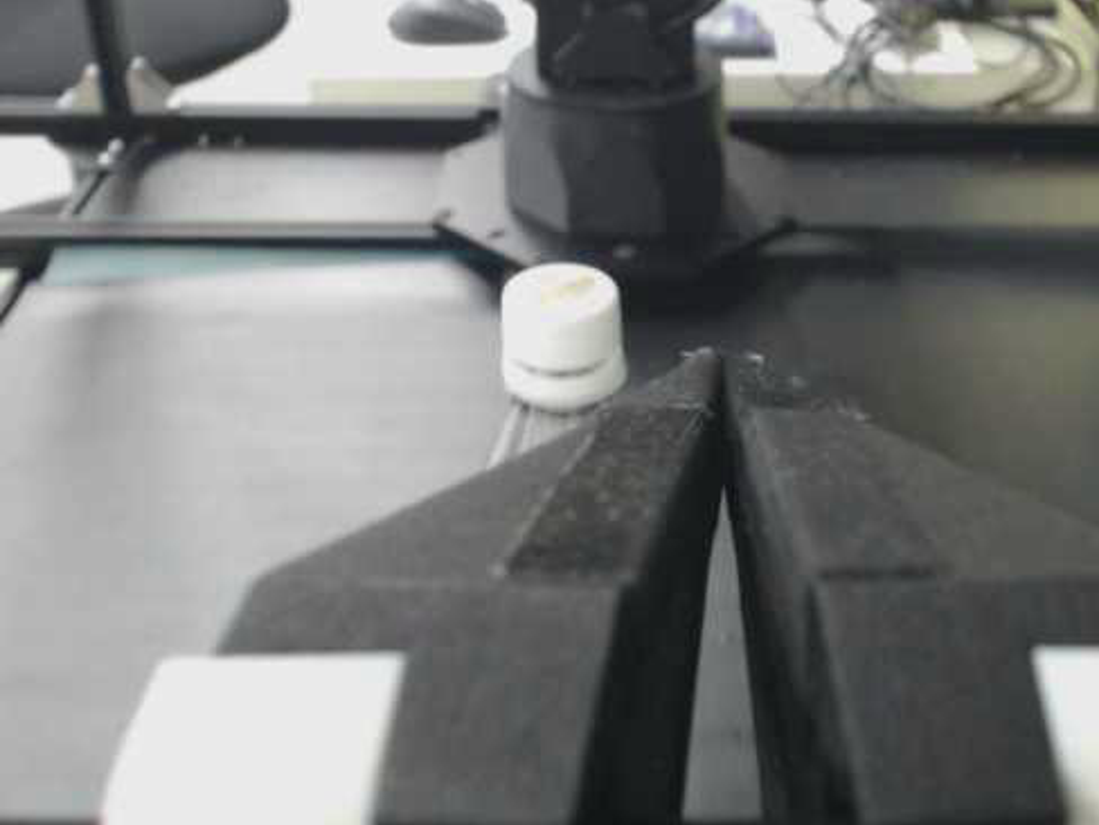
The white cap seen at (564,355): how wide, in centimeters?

~3.2 cm

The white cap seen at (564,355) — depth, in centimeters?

~38.5 cm

